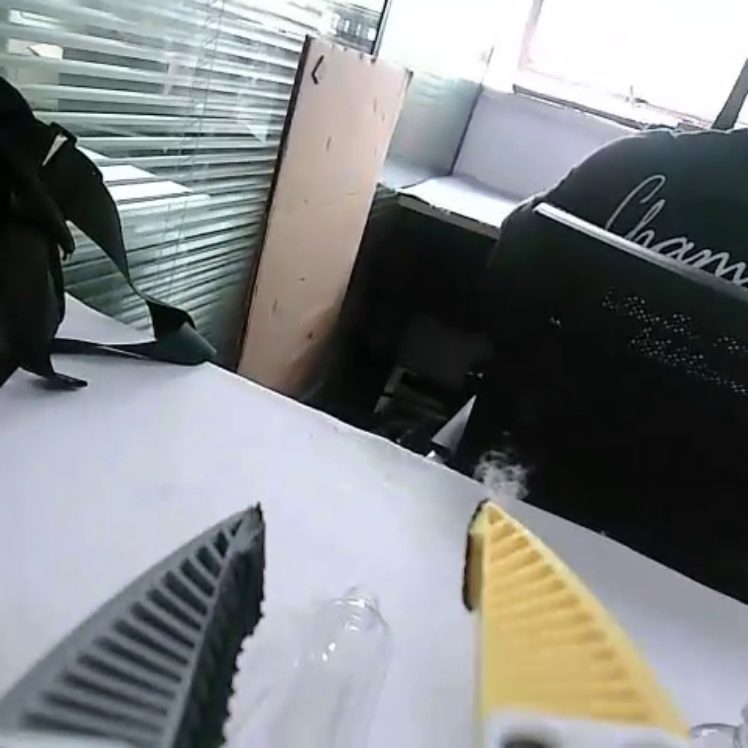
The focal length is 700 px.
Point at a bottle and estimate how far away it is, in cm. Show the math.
Location: (321, 702)
Edges: (291, 664), (373, 715)
Span in pixels = √((373 - 291)² + (715 - 664)²) = 97 px
Physical span ≈ 4.3 cm
Distance from the camera = focal length · physical span / span in pixels = 700 · 4.3 / 97 = 31.0 cm
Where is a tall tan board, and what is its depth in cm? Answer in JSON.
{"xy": [349, 94], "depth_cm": 109.8}
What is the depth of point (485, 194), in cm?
182.2
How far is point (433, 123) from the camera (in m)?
1.662
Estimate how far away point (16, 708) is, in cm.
8.0
